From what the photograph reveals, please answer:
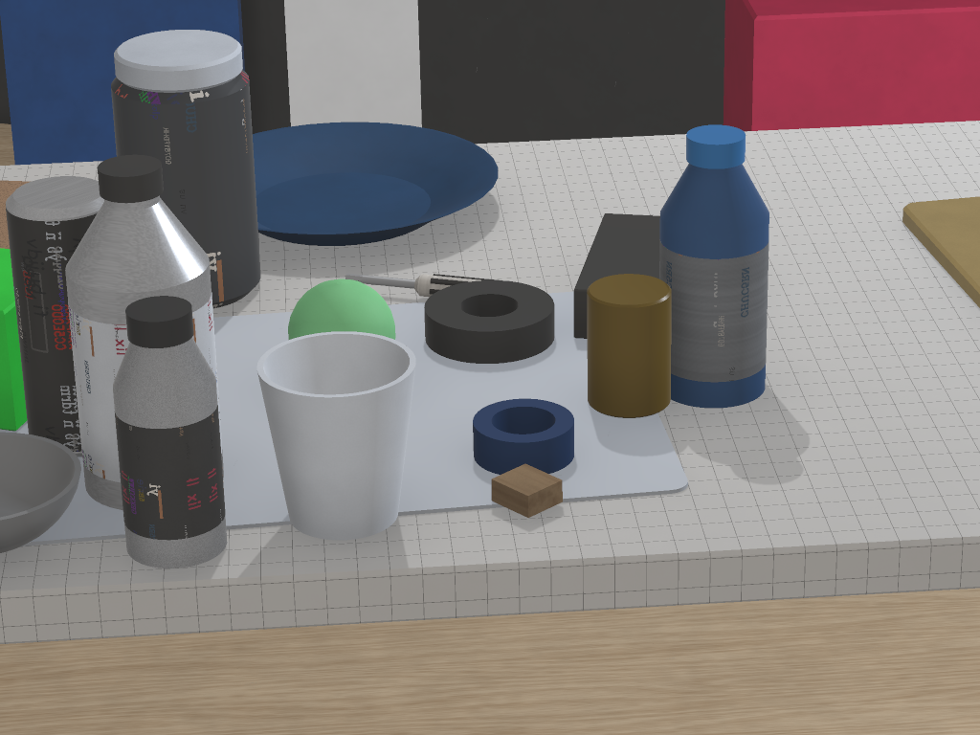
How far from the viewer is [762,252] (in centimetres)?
137.5

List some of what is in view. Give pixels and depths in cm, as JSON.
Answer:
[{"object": "plate", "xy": [363, 181], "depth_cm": 170.2}]

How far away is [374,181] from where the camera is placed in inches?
66.98

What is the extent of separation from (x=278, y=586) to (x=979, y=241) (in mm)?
530

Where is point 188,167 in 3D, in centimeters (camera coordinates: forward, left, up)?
(148.6, 16.7, 11.0)

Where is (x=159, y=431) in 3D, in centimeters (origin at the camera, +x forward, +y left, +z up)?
(121.9, 15.0, -2.9)

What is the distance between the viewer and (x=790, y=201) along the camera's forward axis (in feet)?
5.47

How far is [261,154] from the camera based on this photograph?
1.72m

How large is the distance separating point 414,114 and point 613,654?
1.27 m

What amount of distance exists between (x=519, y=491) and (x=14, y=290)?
0.27m

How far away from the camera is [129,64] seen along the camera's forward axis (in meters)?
1.48

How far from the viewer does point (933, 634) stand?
2964 mm

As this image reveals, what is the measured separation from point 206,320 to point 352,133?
0.47m

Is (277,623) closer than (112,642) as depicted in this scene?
Yes

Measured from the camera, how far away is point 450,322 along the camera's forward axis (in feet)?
4.77

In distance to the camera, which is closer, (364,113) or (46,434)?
(46,434)

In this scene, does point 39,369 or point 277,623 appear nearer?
point 277,623

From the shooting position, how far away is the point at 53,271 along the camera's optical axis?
1.31 metres
